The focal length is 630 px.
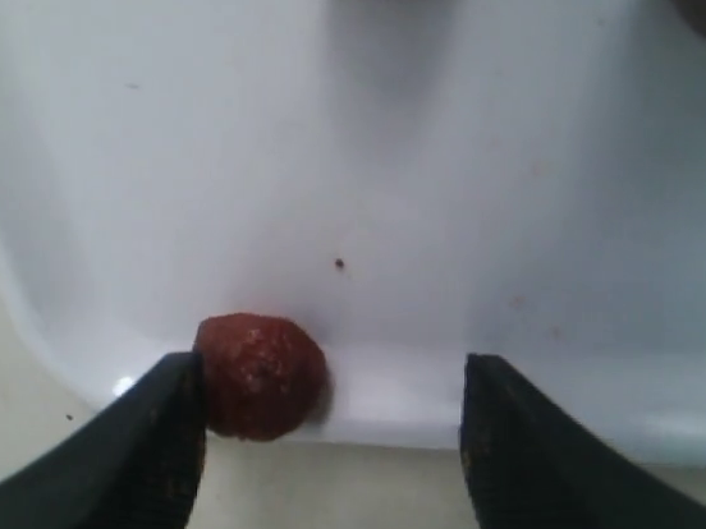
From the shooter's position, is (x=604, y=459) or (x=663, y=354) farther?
(x=663, y=354)

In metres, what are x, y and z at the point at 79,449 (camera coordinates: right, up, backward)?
(-0.035, -0.024, -0.082)

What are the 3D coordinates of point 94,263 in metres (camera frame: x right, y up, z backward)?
(-0.059, 0.000, -0.142)

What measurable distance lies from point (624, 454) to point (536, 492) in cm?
5.7

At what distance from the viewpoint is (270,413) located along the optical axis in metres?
0.123

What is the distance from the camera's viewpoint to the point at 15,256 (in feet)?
0.452

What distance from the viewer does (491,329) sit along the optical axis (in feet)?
0.425

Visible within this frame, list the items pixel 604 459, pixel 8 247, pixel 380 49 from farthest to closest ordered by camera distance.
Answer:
1. pixel 8 247
2. pixel 380 49
3. pixel 604 459

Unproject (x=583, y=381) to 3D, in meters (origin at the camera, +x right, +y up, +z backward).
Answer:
(0.046, -0.023, -0.130)

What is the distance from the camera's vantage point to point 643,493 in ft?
0.250

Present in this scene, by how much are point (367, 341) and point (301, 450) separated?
40mm

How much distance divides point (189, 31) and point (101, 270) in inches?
2.34

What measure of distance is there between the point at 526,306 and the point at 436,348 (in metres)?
0.021

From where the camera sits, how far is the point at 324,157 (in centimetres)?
11.9

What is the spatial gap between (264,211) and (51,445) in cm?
10.3

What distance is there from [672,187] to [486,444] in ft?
0.176

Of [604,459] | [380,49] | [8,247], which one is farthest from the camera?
[8,247]

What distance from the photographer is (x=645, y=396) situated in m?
0.128

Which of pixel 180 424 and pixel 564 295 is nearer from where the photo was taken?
pixel 180 424

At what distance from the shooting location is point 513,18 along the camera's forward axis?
0.333 ft

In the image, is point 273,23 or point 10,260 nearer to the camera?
point 273,23

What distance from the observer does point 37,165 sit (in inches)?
5.15

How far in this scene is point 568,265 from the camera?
4.71 inches
